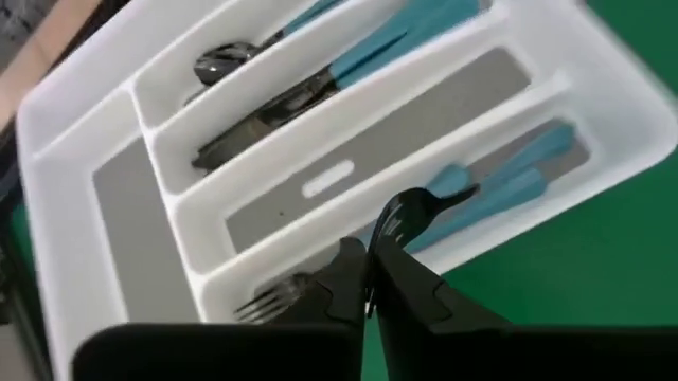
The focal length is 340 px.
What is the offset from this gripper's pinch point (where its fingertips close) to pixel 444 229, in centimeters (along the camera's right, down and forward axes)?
(5.0, 0.2, 9.3)

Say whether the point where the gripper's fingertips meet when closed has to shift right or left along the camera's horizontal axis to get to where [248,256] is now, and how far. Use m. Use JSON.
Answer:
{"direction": "left", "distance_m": 0.068}

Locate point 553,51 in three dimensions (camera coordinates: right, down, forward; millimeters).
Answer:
(120, -80, 192)

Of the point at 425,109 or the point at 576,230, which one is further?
the point at 425,109

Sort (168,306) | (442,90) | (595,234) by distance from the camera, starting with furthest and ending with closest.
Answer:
(168,306) → (442,90) → (595,234)

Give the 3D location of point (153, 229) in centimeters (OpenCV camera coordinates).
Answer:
(-15.8, 3.0, 28.6)

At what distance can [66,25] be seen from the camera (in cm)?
38.8

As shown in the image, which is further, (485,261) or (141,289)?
(141,289)

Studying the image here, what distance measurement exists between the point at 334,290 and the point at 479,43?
208 millimetres

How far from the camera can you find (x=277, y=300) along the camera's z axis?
22.9 cm

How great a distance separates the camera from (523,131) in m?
0.201

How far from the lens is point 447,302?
0.213 feet

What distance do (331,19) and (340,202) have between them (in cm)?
12.7

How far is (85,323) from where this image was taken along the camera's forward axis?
10.12 inches

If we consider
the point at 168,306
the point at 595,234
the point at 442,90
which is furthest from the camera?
the point at 168,306

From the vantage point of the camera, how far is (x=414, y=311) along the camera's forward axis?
64 mm

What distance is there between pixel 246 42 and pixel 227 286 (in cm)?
19.2

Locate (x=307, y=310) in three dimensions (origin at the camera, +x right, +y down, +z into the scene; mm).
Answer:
(-6, 21, 61)

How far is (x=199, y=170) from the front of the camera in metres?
0.275

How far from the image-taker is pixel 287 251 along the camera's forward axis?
22.8 cm

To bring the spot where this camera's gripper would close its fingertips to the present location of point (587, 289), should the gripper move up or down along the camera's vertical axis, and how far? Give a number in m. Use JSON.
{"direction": "down", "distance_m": 0.032}

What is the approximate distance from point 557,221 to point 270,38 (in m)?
0.242

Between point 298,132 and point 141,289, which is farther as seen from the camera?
point 141,289

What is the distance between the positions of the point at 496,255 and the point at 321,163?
4.98 inches

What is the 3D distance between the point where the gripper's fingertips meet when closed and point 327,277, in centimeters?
3.7

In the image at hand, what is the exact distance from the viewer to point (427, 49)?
0.213m

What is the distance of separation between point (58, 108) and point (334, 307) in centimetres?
38.7
